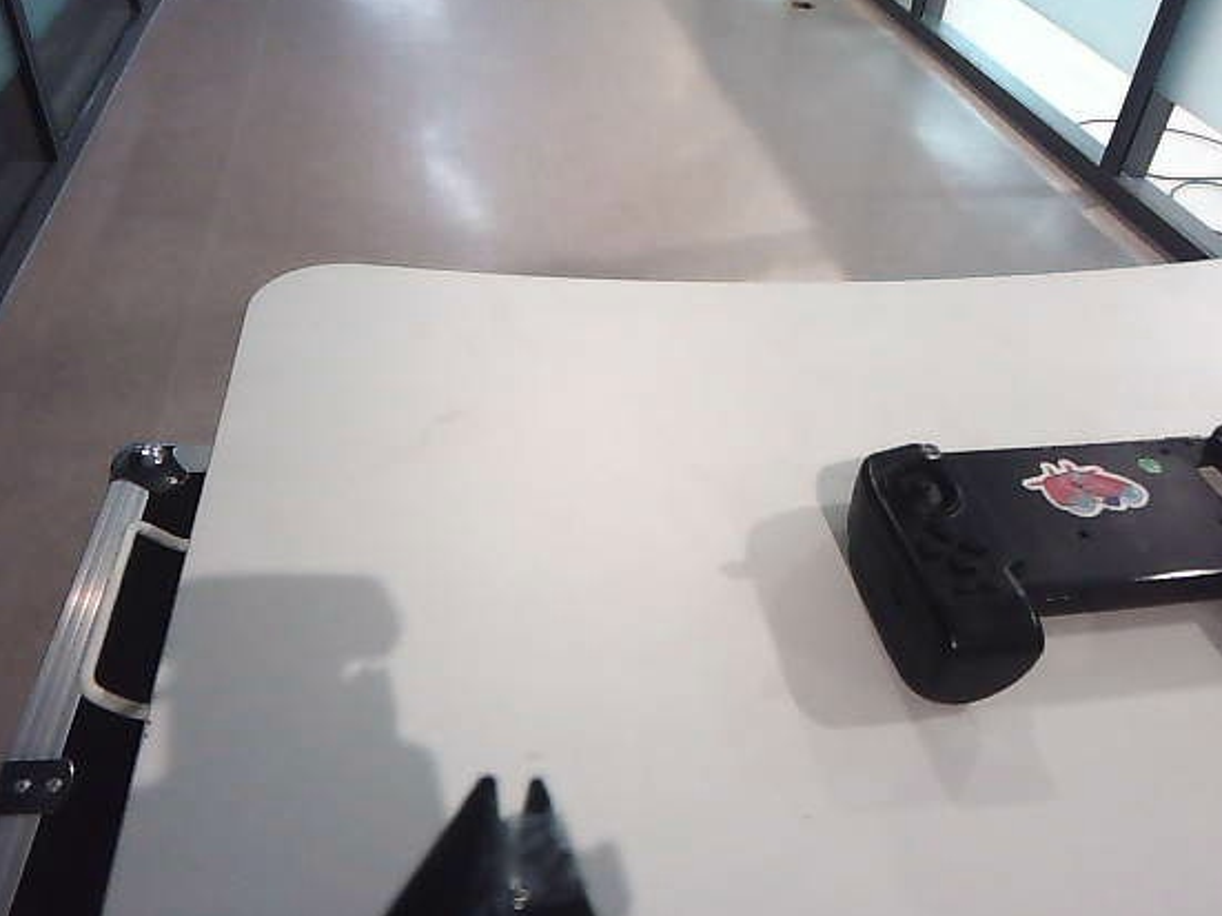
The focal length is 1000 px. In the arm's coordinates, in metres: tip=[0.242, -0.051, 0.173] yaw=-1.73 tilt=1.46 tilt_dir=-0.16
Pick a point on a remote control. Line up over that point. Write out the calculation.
Remote control: at (1050, 553)
Spot straight below the gripper: below the picture
Offset right in the picture ~ 0.182 m
Offset up in the picture ~ 0.239 m
Picture right, in the arm's axes = (cos(yaw), sin(yaw)) = (cos(-1.73), sin(-1.73)) = (-0.159, -0.987)
Picture up, in the arm's axes = (-sin(yaw), cos(yaw)) = (0.987, -0.159)
Move = offset right * picture right + offset up * picture up = 0.182 * (-0.159, -0.987) + 0.239 * (0.987, -0.159) = (0.207, -0.218) m
New position = tip + move = (0.242, -0.051) + (0.207, -0.218) = (0.449, -0.269) m
Distance to move = sqrt(0.207**2 + (-0.218)**2) = 0.301 m
Lined up already (within 0.02 m)? 0.301 >= 0.02, so no
